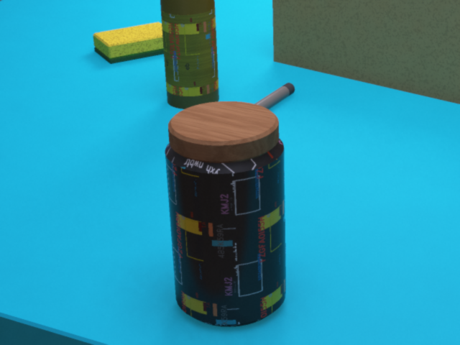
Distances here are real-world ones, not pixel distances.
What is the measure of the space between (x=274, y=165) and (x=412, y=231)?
0.197 meters

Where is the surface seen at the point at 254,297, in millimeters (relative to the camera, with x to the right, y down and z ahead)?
(17, 84, 638)

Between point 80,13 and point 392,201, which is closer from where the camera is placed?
point 392,201

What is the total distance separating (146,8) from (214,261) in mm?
826

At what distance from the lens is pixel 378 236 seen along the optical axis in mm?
757

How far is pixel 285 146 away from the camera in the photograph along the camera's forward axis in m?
0.923

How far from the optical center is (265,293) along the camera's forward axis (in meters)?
0.642

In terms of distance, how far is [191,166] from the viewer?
1.974 feet

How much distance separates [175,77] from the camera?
1.009 metres

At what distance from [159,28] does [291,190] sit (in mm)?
449

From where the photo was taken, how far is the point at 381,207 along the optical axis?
0.801 metres

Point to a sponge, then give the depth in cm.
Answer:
(129, 42), 116.7 cm

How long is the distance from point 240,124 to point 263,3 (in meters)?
0.803

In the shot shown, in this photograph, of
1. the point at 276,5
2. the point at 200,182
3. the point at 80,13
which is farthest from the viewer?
the point at 80,13

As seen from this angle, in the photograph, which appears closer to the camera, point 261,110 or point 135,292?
point 261,110

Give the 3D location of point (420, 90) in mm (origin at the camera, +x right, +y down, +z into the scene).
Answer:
(207, -88, 1030)

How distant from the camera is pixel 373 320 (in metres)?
0.651

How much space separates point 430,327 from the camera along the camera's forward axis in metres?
0.642
